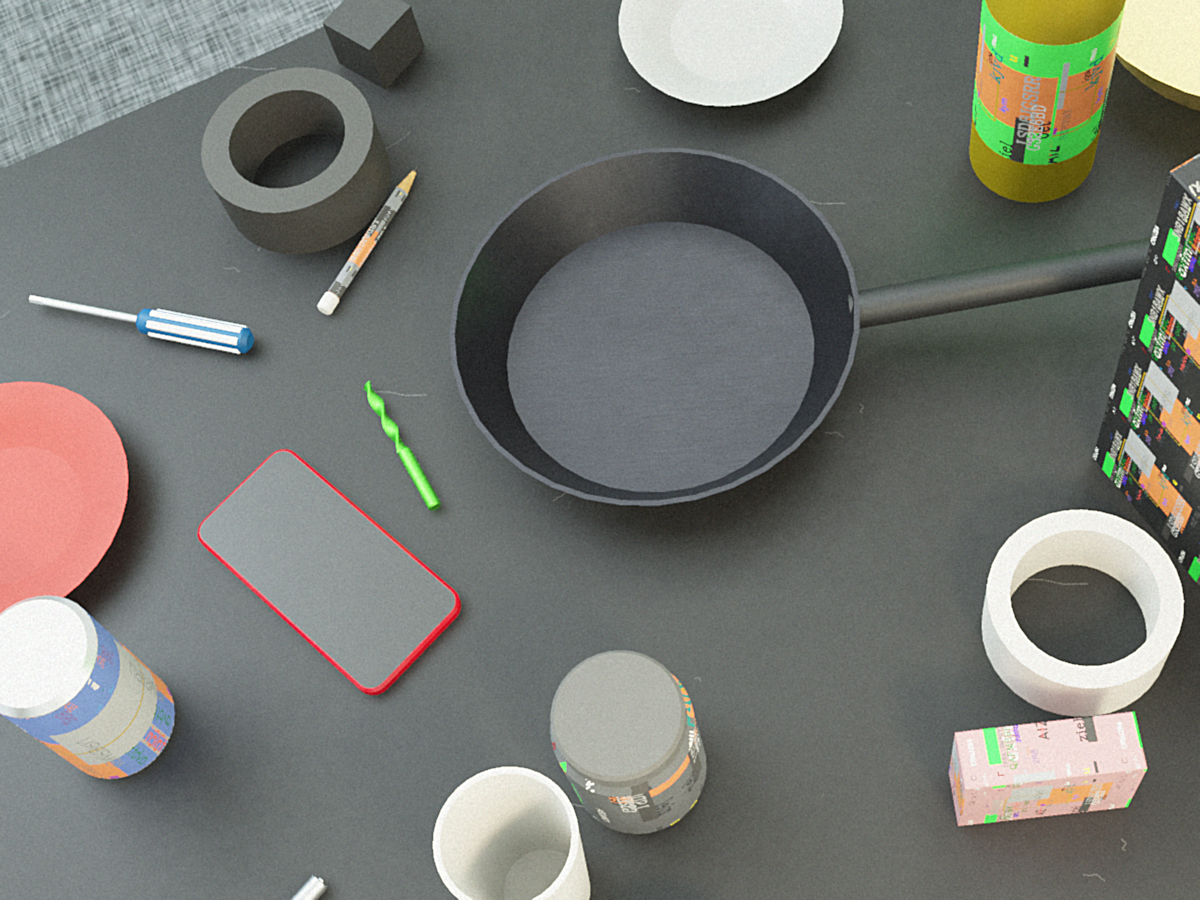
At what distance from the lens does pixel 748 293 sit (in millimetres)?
1073

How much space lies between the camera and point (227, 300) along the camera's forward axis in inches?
44.36

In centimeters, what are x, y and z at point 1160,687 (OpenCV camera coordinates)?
(29.8, 12.6, 93.8)

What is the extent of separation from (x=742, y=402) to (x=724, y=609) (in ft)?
0.423

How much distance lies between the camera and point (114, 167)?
3.892ft

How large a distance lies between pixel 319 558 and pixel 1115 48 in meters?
0.536

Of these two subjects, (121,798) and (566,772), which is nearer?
(566,772)

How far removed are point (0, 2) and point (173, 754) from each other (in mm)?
1406

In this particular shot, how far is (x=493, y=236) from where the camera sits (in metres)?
1.068

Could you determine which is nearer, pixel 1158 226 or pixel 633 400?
pixel 1158 226

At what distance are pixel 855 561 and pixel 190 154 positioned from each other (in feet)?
1.734

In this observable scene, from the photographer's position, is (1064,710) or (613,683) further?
(1064,710)

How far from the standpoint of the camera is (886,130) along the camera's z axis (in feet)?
3.663

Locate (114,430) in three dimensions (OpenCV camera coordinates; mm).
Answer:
(-294, -12, 1069)

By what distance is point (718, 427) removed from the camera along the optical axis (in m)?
1.036

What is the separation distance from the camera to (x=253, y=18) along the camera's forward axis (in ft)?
6.721

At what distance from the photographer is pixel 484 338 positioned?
1062mm
